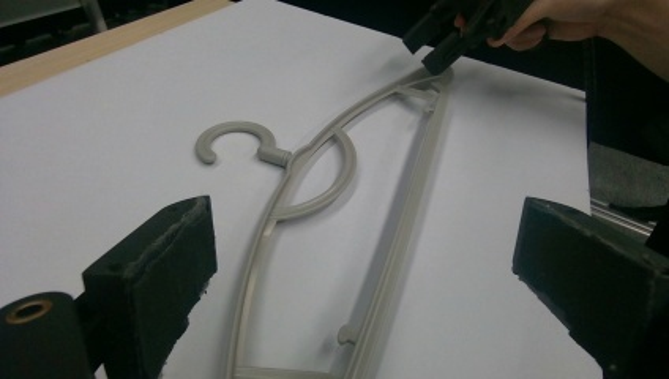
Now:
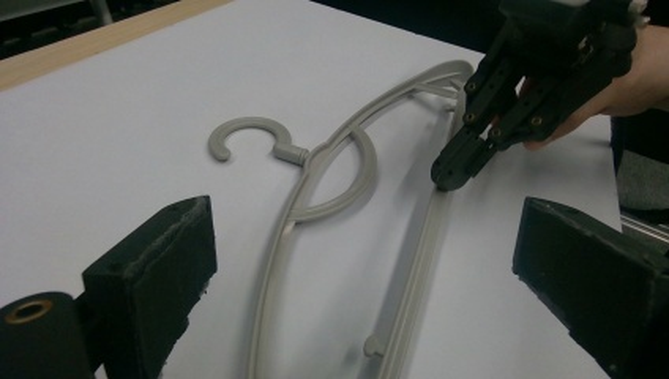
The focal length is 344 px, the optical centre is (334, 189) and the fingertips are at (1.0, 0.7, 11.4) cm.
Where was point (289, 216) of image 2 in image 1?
[271, 215]
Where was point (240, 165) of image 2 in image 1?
[226, 167]
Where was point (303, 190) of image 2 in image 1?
[285, 190]
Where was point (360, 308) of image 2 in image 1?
[337, 301]
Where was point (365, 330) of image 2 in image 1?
[341, 321]
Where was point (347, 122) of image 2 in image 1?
[330, 125]
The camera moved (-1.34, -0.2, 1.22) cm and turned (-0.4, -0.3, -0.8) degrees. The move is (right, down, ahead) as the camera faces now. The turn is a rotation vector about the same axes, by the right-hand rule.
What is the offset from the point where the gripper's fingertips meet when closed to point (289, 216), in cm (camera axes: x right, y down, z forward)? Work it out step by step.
In image 1: (271, 215)
Lens distortion: small
Without the rotation = (271, 215) rotated by (0.4, 0.3, 0.8) degrees = (273, 212)
Parallax in x = 273 − 289 = -16 px
Pixels from centre = 273 − 334 = -61 px
Depth = (focal length × move right − pixels from centre × move ahead) / parallax = (344 × (-1.34) − (-61) × 1.22) / (-16) = (-460.96 − (-74.42)) / (-16) = -386.54 / (-16) = 24.2 cm
Right of the camera = (x − centre x) × depth / focal length = (289 − 334) × 24.2 / 344 = -3.2 cm
Down from the camera = (y − centre y) × depth / focal length = (216 − 189) × 24.2 / 344 = 1.9 cm
From the fingertips = (right, down, depth) − fingertips = (-3.2, 1.9, 24.2) − (1.0, 0.7, 11.4) = (-4.2, 1.2, 12.8) cm
Would closing now pinch that exact spot? no
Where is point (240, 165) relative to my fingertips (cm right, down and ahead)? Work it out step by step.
In image 1: (226, 167)
Lens distortion: small
Without the rotation = (226, 167) rotated by (0.4, 0.3, 0.8) degrees = (228, 163)
Parallax in x = 228 − 240 = -12 px
Pixels from centre = 228 − 334 = -106 px
Depth = (focal length × move right − pixels from centre × move ahead) / parallax = (344 × (-1.34) − (-106) × 1.22) / (-12) = (-460.96 − (-129.32)) / (-12) = -331.64 / (-12) = 27.6 cm
Right of the camera = (x − centre x) × depth / focal length = (240 − 334) × 27.6 / 344 = -7.5 cm
Down from the camera = (y − centre y) × depth / focal length = (165 − 189) × 27.6 / 344 = -1.9 cm
From the fingertips = (right, down, depth) − fingertips = (-7.5, -1.9, 27.6) − (1.0, 0.7, 11.4) = (-8.5, -2.6, 16.2) cm
Would closing now pinch that exact spot? no
